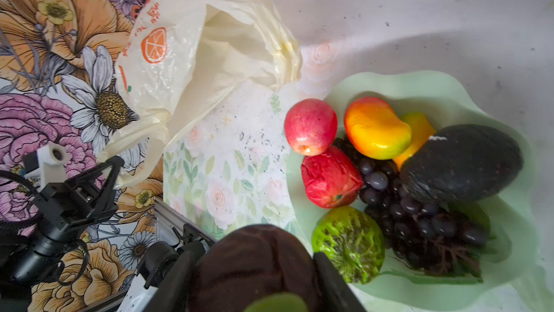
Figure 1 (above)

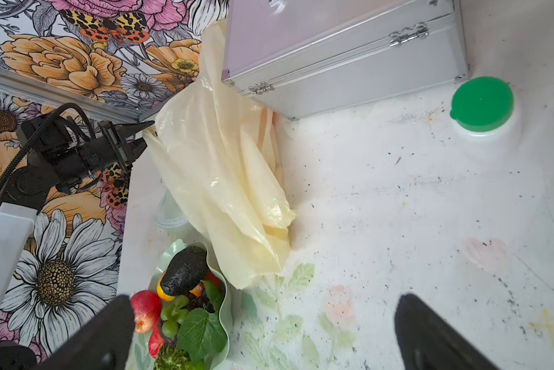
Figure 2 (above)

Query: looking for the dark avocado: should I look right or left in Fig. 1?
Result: Right
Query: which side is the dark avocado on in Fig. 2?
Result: Left
